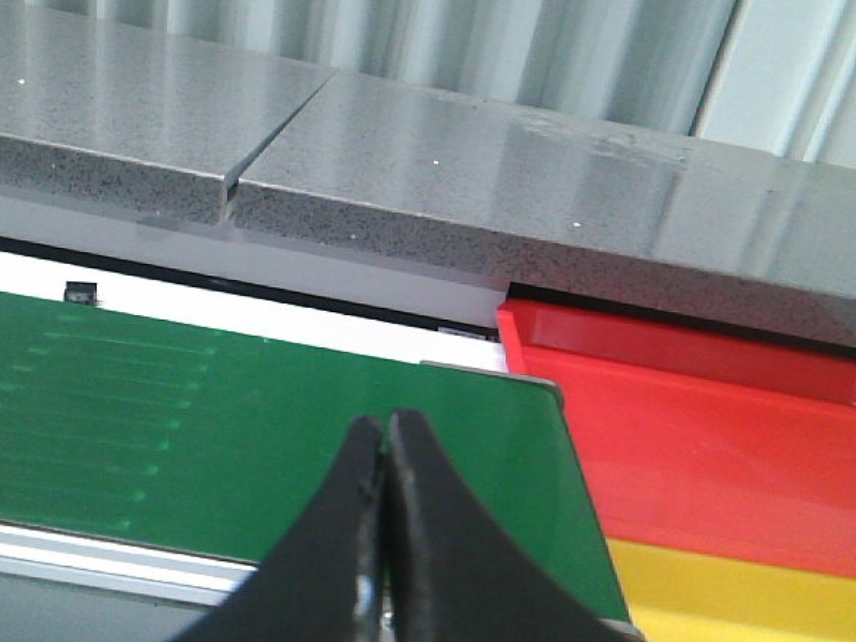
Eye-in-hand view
(1) How far off is the red tray located at <714, 440> from the hand's fingertips? Measure in cm. Format: JSON
Solution: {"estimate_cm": 44.4}
(2) Tool tip moves 11 centimetres along its heading. Still short of the yellow tray located at <685, 597> afterwards? Format: JSON
Solution: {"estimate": true}
(3) Shift needed to aim at the yellow tray located at <685, 597>, excluding any forward motion? Measure in cm. Format: JSON Count left and down as positive.
Solution: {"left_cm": -13.9, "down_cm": 19.4}
